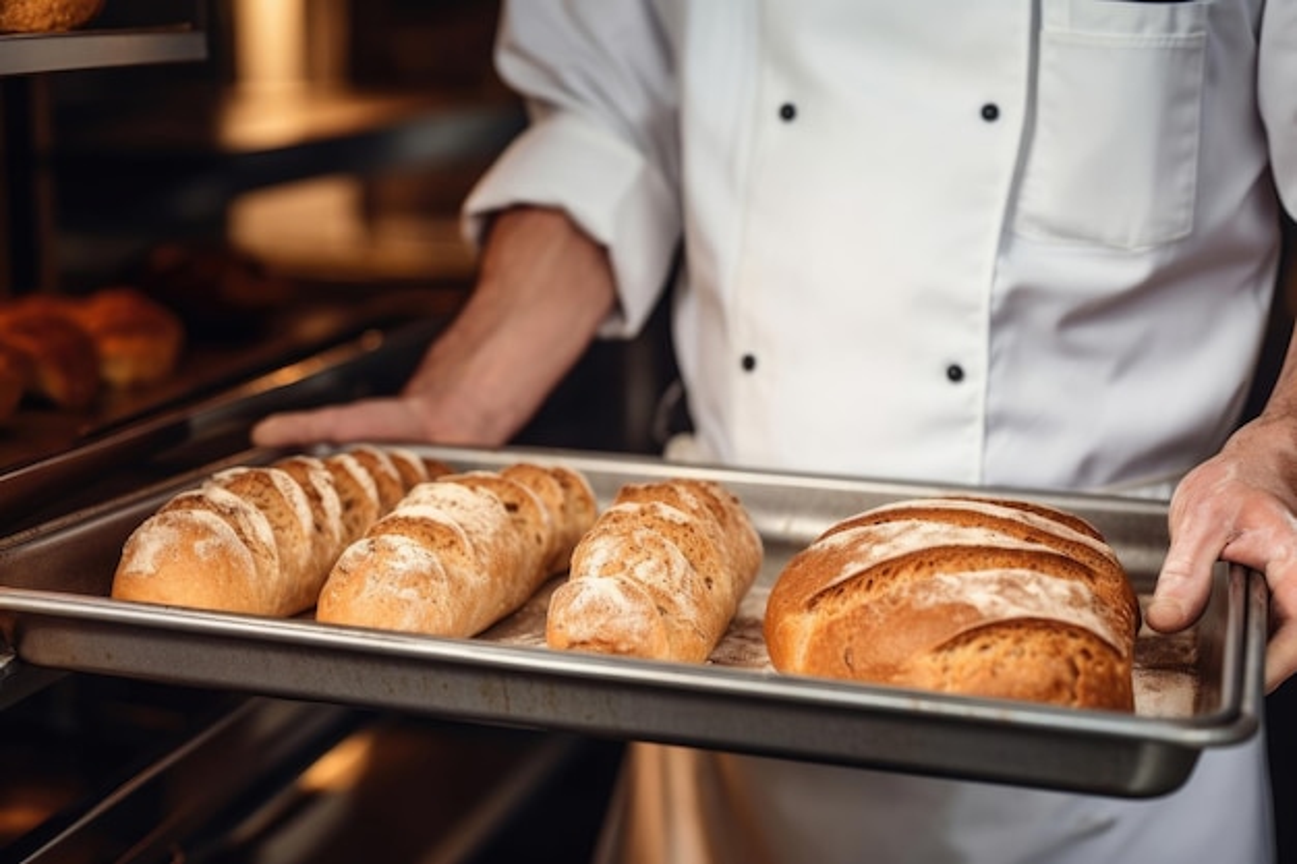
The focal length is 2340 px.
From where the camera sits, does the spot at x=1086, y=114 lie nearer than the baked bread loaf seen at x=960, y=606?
No.
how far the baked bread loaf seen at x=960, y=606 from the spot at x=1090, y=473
1.4 ft.
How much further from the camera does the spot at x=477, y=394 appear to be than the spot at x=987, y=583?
1.5 ft.
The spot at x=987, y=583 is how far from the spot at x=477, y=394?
1.8 ft.
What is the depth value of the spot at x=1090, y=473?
5.2 ft.
